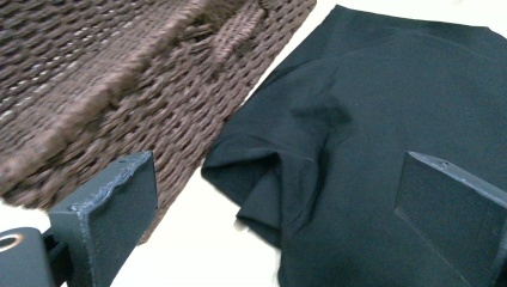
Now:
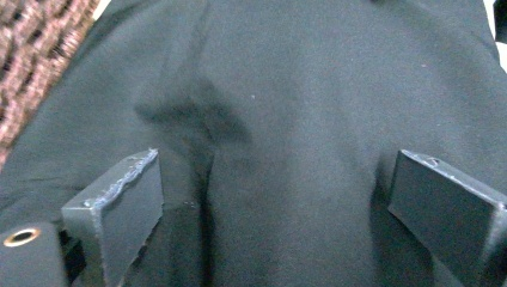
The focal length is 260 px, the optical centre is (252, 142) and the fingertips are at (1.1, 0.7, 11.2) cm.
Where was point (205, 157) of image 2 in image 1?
[324, 136]
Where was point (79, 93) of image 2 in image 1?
[262, 100]
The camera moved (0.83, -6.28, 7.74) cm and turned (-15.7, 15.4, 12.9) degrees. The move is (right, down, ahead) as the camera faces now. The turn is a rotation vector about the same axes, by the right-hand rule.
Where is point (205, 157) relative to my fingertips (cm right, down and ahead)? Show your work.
In image 1: (324, 136)
Lens distortion: small
Without the rotation = (324, 136) rotated by (15.7, -15.4, -12.9) degrees = (243, 56)
Parallax in y = 56 - 157 = -101 px
Pixels from centre = 56 - 142 = -86 px
Depth = (focal length · move down - pixels from centre · move ahead) / parallax = (260 · (-6.28) - (-86) · 7.74) / (-101) = (-1632.8 - (-665.64)) / (-101) = -967.16 / (-101) = 9.6 cm
Right of the camera = (x - centre x) · depth / focal length = (205 - 252) · 9.6 / 260 = -1.7 cm
Down from the camera = (y - centre y) · depth / focal length = (157 - 142) · 9.6 / 260 = 0.6 cm
From the fingertips = (right, down, depth) - fingertips = (-1.7, 0.6, 9.6) - (1.1, 0.7, 11.2) = (-2.8, -0.1, -1.6) cm
Between the fingers? maybe
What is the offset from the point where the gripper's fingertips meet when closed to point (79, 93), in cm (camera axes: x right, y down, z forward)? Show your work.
In image 1: (262, 100)
Lens distortion: small
Without the rotation = (262, 100) rotated by (15.7, -15.4, -12.9) degrees = (169, 26)
Parallax in x = 169 - 79 = 90 px
Pixels from centre = 169 - 252 = -83 px
Depth = (focal length · move right - pixels from centre · move ahead) / parallax = (260 · 0.83 - (-83) · 7.74) / 90 = (215.8 - (-642.42)) / 90 = 858.22 / 90 = 9.5 cm
Right of the camera = (x - centre x) · depth / focal length = (79 - 252) · 9.5 / 260 = -6.3 cm
Down from the camera = (y - centre y) · depth / focal length = (93 - 142) · 9.5 / 260 = -1.8 cm
From the fingertips = (right, down, depth) - fingertips = (-6.3, -1.8, 9.5) - (1.1, 0.7, 11.2) = (-7.4, -2.5, -1.7) cm
Between the fingers? no
